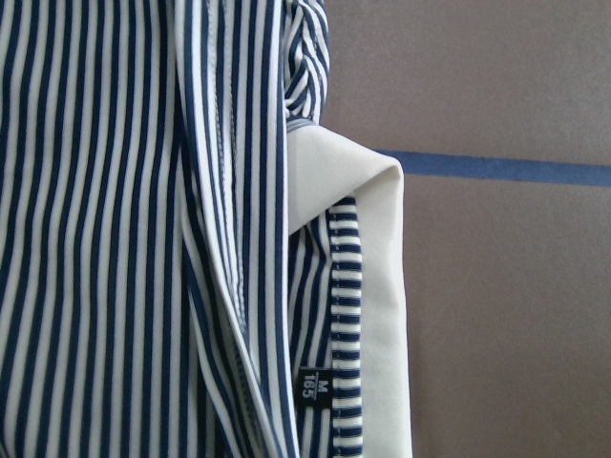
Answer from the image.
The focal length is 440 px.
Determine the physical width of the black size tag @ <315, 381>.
0.5 in
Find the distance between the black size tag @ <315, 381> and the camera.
6.4 in
